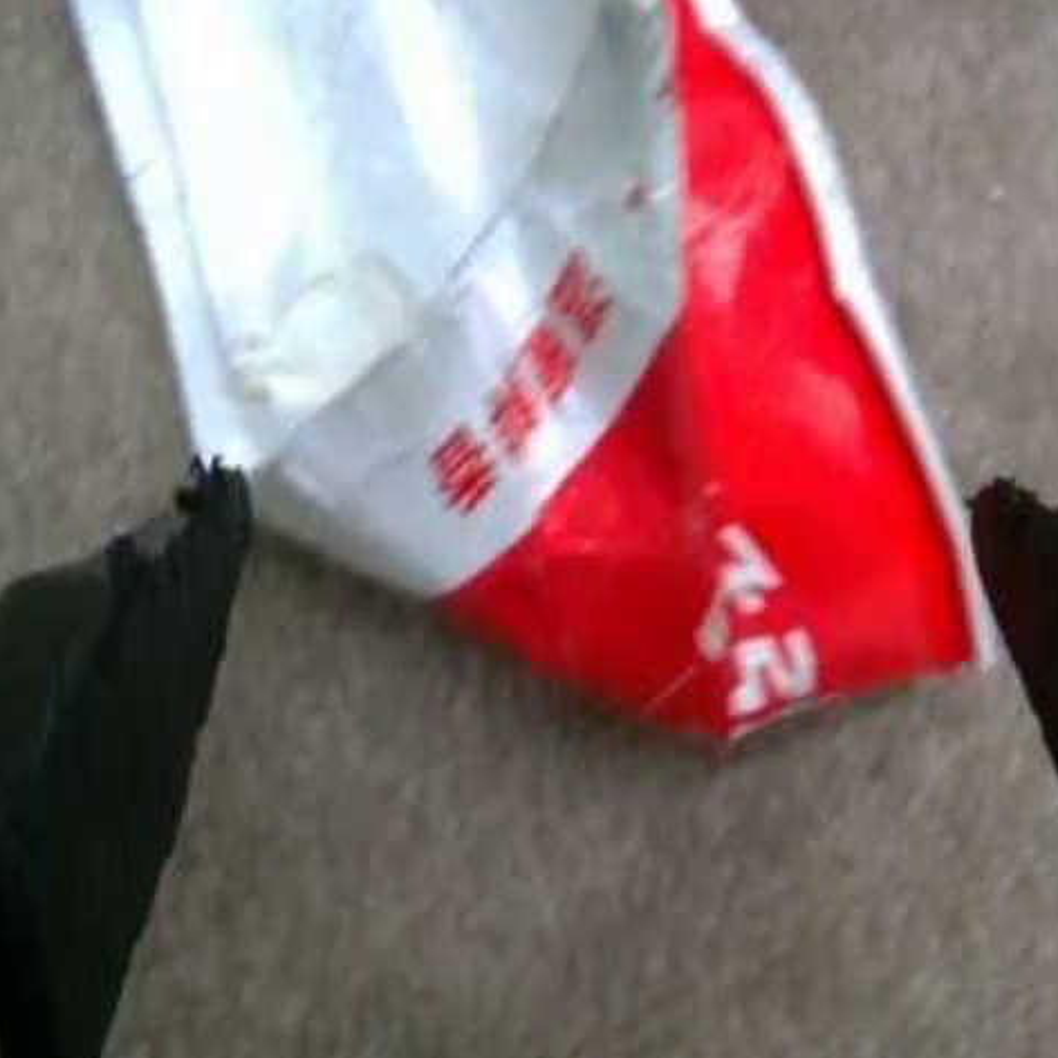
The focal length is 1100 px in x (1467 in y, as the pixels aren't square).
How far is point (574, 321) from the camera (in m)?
0.123
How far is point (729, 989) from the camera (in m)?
0.146
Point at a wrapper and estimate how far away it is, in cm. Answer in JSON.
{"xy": [532, 292], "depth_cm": 12.4}
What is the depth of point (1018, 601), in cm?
11.8
